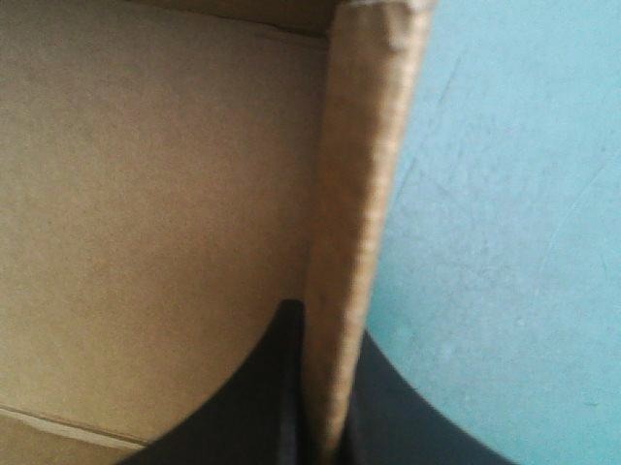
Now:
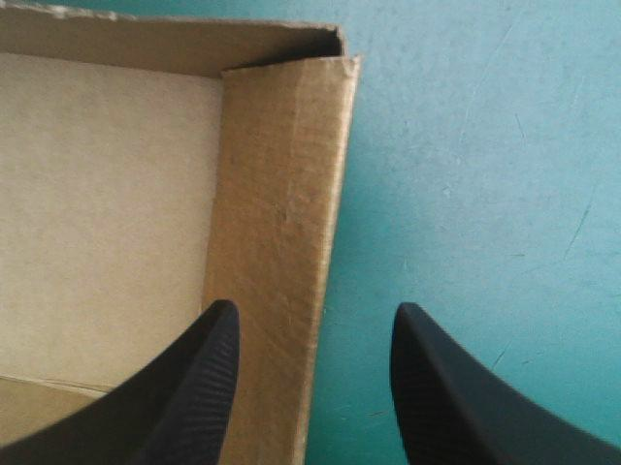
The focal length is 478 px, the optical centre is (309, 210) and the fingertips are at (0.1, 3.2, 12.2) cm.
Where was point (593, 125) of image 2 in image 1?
out of view
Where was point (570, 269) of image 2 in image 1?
out of view
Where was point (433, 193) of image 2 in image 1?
[506, 320]
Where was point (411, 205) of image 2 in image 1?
[481, 330]
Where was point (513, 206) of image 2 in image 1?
[590, 350]
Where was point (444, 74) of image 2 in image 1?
[532, 200]
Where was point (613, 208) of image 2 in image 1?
out of view
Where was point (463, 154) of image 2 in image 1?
[542, 285]
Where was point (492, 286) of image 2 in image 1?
[559, 434]
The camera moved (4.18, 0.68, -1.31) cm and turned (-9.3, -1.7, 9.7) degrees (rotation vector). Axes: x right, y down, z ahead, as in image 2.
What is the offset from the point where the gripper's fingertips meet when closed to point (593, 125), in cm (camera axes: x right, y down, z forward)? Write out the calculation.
In image 1: out of view, so can't triangulate
Estimated depth: about 23.4 cm
Right of the camera: about 13.7 cm
Down from the camera: about -4.1 cm
From the fingertips = (right, down, depth) - fingertips = (13.7, -4.1, 23.4) - (0.1, 3.2, 12.2) = (13.6, -7.3, 11.2) cm
Would the fingertips close on that exact spot? no
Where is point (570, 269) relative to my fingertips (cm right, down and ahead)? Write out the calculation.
In image 1: out of view, so can't triangulate
Estimated depth: about 24.2 cm
Right of the camera: about 13.0 cm
Down from the camera: about 3.0 cm
From the fingertips = (right, down, depth) - fingertips = (13.0, 3.0, 24.2) - (0.1, 3.2, 12.2) = (12.9, -0.2, 12.0) cm
Would the fingertips close on that exact spot? no
